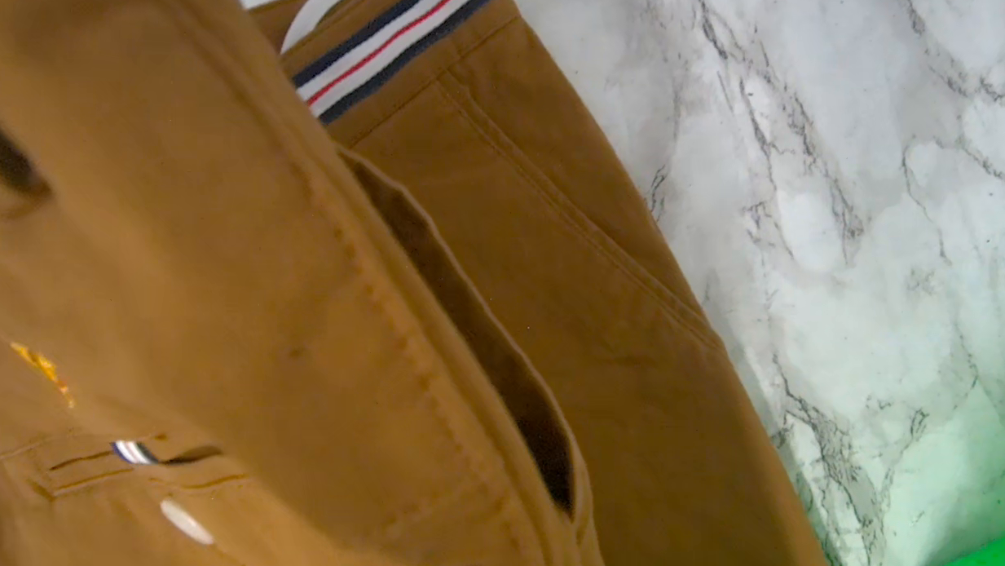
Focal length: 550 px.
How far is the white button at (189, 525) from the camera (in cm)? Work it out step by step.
Actual size ≈ 2.0 cm
Endpoints: (162, 501), (210, 544)
Size in pixels = √((210 − 162)² + (544 − 501)²) = 64 px
Distance from the camera = focal length × actual size / size in pixels = 550 × 2.0 / 64 = 17.2 cm
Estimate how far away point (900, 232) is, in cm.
25.1
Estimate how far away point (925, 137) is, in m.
0.253
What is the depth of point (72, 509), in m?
0.182
